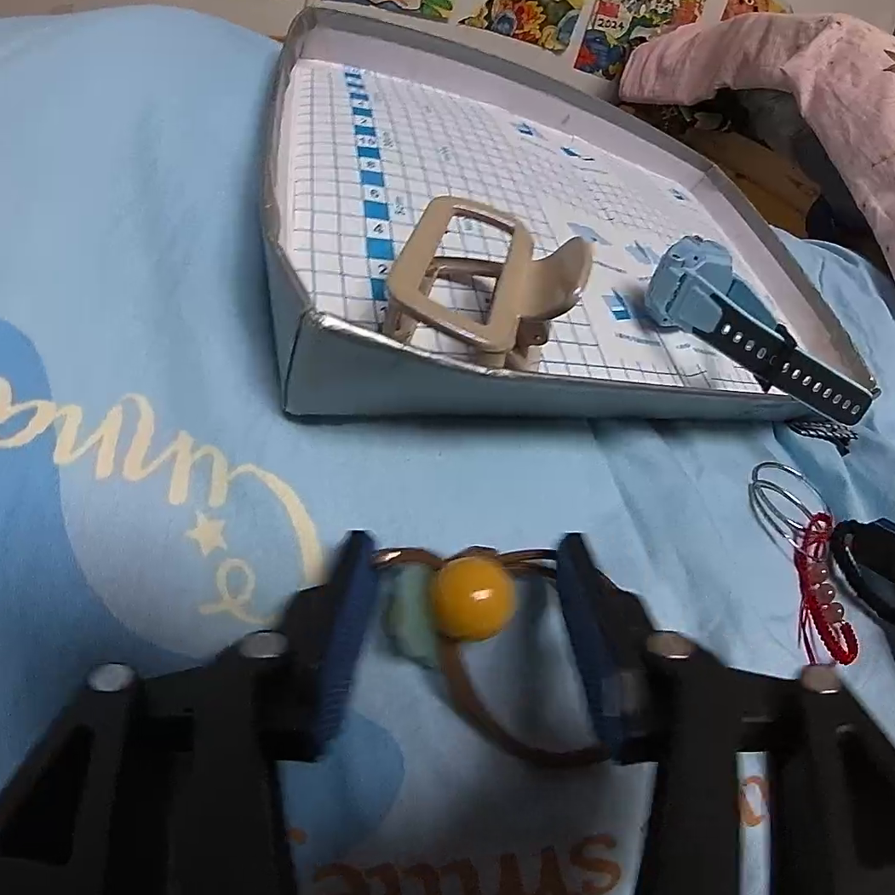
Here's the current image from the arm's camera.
**First claim: the blue watch is closer to the camera than the yellow bead seen at x=473, y=598. Second claim: the yellow bead seen at x=473, y=598 is closer to the camera than the blue watch. Which should be rejected, the first claim or the second claim?**
the first claim

**Assuming identical actual sizes, which would cover fewer pixels: the yellow bead seen at x=473, y=598 or the blue watch?**
the blue watch

**Numbering them 1 and 2 from the right in this photo, which gets number 1, the yellow bead seen at x=473, y=598 or the blue watch?**
the blue watch

**If I flick the blue watch sideways toward whichever left-or-right border of the image is closest, does it go left or right?**
right

